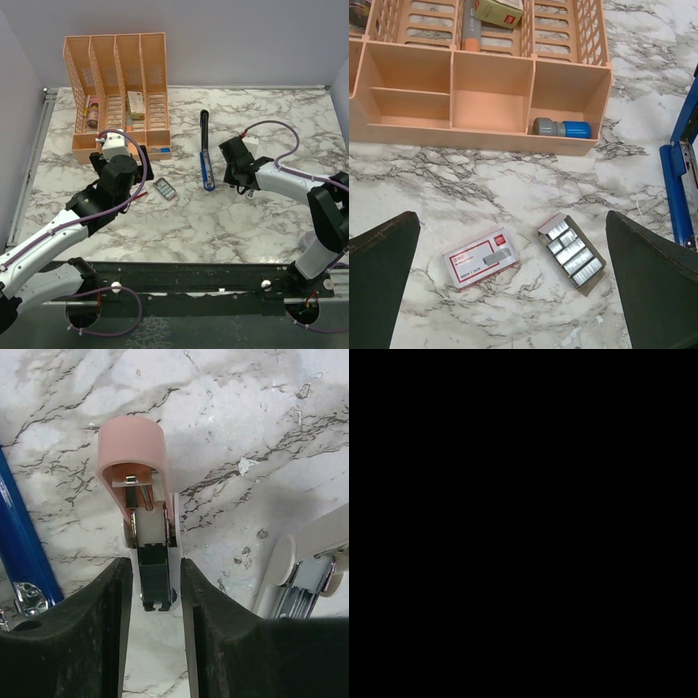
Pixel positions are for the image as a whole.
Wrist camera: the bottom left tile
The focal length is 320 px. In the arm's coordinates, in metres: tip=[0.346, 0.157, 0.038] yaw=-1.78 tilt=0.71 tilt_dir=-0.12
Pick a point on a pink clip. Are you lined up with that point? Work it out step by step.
Pink clip: at (133, 443)
Spot straight below the gripper: (155, 564)
Error right in the image ≈ 0.000 m
Error up in the image ≈ 0.051 m
Image right, in the arm's axes = (cos(yaw), sin(yaw)) = (cos(-1.78), sin(-1.78)) = (-0.208, -0.978)
Image up, in the arm's axes = (-sin(yaw), cos(yaw)) = (0.978, -0.208)
Move = error right × image right + error up × image up = 0.000 × (-0.208, -0.978) + 0.051 × (0.978, -0.208) = (0.050, -0.011) m
Goal = tip + move = (0.346, 0.157) + (0.050, -0.011) = (0.396, 0.146) m
Distance to move = √(0.050² + (-0.011)²) = 0.051 m
Lined up (within 0.02 m)? 0.051 ≥ 0.02, so no
